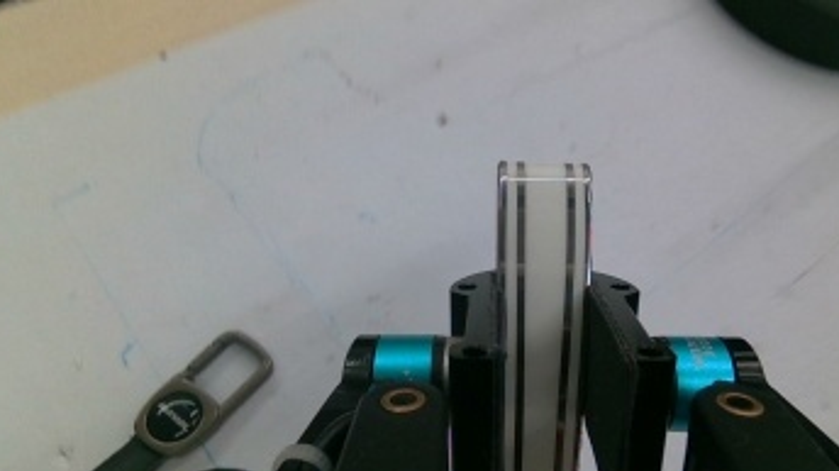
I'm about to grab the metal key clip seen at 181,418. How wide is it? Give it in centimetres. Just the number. 2.1
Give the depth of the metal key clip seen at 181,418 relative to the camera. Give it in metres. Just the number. 0.161
